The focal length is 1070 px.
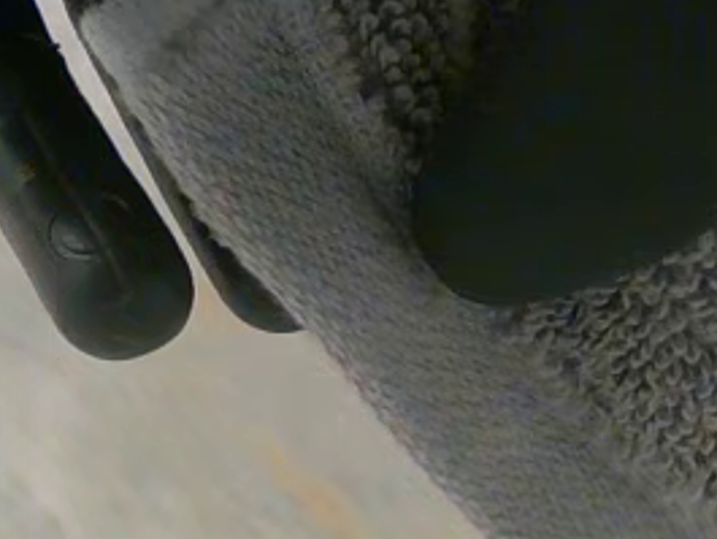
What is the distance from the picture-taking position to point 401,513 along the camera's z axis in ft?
2.029

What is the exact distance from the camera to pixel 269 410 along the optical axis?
0.677m

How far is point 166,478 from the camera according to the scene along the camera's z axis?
2.389ft

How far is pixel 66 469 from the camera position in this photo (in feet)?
2.560

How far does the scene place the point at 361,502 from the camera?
636 millimetres
